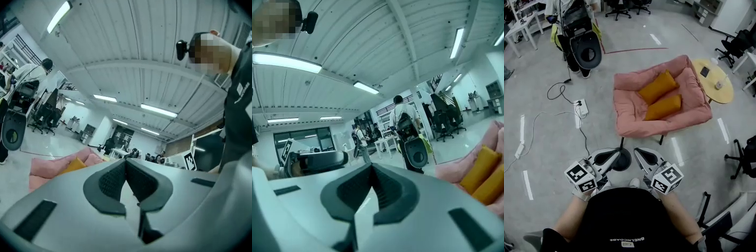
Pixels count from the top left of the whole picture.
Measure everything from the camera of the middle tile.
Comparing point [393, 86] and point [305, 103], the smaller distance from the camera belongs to point [305, 103].
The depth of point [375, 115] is 14 ft.
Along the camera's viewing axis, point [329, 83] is 6 ft out.
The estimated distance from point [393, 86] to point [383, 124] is 6 ft.
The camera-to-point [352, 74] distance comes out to 7 ft.
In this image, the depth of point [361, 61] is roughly 6 ft.
